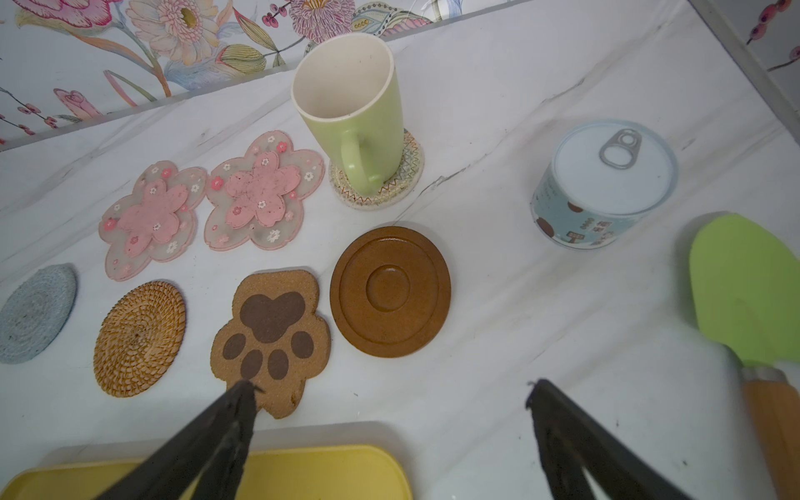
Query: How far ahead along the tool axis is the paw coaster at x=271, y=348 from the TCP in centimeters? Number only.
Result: 12.4
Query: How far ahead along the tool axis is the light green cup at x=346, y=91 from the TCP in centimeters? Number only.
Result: 21.5
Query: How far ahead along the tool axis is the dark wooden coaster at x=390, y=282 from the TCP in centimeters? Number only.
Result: 14.7
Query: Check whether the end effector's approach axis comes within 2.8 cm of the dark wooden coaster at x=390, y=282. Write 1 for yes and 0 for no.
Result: 0
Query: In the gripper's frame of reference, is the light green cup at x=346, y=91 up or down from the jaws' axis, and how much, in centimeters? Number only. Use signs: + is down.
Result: -8.3
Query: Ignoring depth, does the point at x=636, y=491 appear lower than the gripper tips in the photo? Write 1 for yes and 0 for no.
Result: 1
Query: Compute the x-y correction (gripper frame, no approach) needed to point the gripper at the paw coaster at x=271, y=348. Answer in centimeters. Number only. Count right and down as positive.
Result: (-10.5, 11.2)
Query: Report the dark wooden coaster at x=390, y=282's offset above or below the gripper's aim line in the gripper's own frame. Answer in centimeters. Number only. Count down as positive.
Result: 6.1
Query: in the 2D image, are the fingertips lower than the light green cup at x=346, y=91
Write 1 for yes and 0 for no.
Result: 1
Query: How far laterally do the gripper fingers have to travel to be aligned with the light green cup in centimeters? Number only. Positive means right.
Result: -3.5
